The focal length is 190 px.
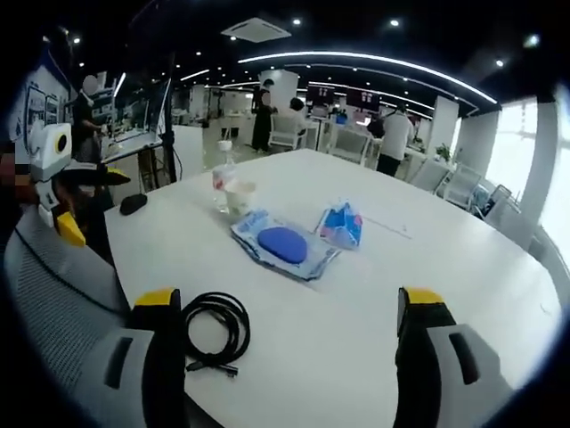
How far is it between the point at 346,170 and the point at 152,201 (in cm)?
84.1

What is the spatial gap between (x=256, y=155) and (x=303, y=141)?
96.9 cm

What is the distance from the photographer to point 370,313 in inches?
10.11

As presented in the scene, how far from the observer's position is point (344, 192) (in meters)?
0.666

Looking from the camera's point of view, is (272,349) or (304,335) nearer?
(272,349)

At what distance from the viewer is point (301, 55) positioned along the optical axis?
3.961 metres

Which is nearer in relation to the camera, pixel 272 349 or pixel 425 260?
pixel 272 349

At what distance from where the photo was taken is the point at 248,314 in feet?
0.800

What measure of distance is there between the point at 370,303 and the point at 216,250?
0.305m

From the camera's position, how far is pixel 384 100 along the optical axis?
4.727m

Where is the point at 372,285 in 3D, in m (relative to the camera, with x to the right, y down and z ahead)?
(0.159, 0.142, 0.309)

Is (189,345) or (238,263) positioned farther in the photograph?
(238,263)

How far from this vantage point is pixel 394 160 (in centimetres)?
239.4

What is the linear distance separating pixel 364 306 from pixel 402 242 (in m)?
0.250

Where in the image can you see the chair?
[53,294]

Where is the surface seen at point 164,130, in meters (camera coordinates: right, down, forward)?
(-0.592, -0.380, 0.698)

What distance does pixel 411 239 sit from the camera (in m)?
0.449

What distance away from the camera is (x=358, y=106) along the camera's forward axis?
275.4cm
